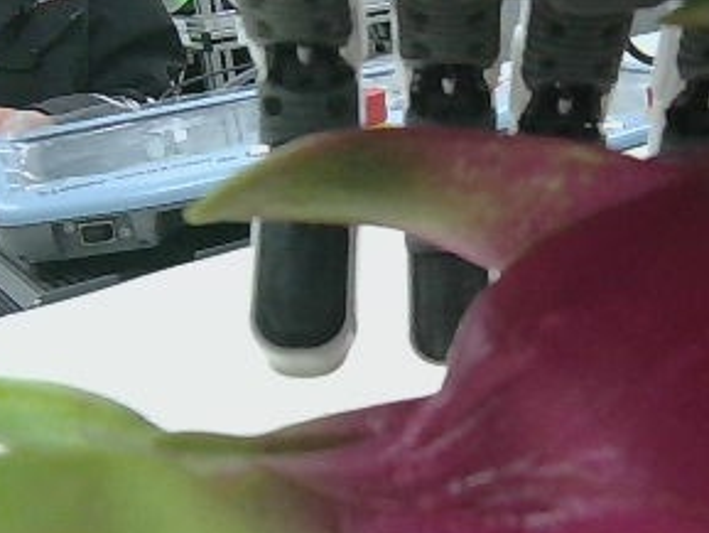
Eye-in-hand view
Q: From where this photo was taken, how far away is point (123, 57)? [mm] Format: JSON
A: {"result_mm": 1196}
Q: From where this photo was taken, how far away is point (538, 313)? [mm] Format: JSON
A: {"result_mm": 101}
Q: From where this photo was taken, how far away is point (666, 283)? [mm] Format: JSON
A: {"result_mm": 96}
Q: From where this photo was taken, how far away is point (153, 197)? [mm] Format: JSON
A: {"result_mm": 515}
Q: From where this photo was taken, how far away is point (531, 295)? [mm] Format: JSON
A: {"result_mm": 102}
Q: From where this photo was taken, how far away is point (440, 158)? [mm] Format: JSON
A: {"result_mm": 115}
